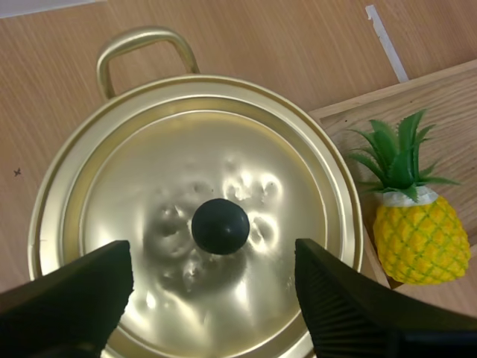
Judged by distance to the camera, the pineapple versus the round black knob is farther.
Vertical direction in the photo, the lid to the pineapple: down.
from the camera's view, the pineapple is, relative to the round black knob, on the right.
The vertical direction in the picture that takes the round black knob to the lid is up.
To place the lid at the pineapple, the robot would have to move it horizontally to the right in the image.
